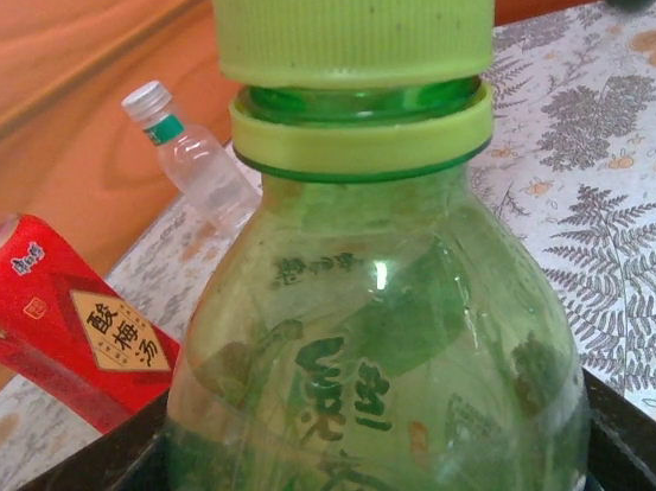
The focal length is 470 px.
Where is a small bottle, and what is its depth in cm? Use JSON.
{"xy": [193, 159], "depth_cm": 44.0}
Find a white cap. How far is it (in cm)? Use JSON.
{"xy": [152, 96], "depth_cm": 41.1}
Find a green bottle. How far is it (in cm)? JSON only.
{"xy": [379, 342], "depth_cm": 5.1}
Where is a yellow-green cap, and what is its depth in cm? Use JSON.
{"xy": [323, 13], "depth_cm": 4.9}
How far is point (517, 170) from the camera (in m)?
0.37
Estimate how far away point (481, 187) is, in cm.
37.4
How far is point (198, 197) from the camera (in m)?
0.46
